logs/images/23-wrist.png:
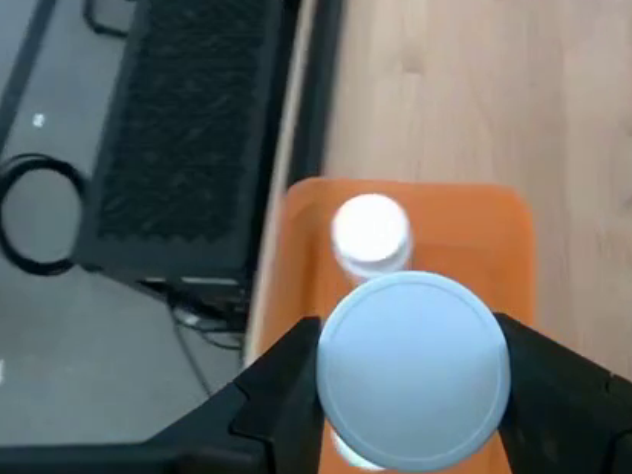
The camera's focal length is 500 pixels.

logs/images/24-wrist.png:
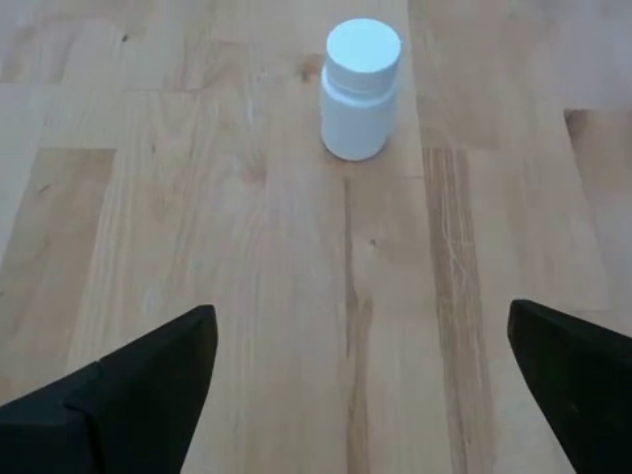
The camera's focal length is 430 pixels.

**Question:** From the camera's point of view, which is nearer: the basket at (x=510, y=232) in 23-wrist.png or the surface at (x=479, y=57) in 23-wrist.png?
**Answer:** the basket at (x=510, y=232) in 23-wrist.png

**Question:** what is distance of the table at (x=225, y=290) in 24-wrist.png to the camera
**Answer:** Maybe 22.5 cm.

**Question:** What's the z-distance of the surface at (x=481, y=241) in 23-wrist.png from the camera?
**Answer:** I'd estimate 29.2 cm.

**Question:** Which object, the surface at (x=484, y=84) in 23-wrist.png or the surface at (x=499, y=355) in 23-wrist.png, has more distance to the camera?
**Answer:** The surface at (x=484, y=84) in 23-wrist.png is the more distant one.

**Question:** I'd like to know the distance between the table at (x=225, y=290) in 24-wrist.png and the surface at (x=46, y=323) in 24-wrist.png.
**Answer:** approx 9.3 cm

